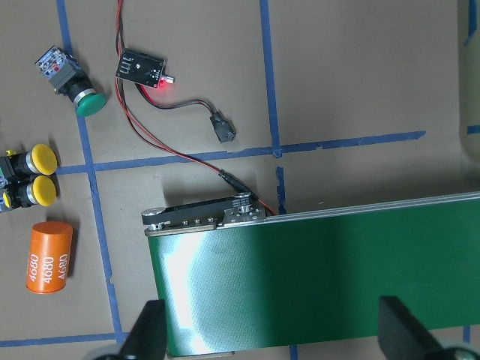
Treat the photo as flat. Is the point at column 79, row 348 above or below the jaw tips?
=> below
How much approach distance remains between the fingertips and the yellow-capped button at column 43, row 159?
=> 10.6 in
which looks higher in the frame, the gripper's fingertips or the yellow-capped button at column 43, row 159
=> the yellow-capped button at column 43, row 159
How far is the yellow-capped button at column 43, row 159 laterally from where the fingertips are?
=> left by 10.1 in
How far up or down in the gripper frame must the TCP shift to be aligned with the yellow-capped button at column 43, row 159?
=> up by 2.1 in
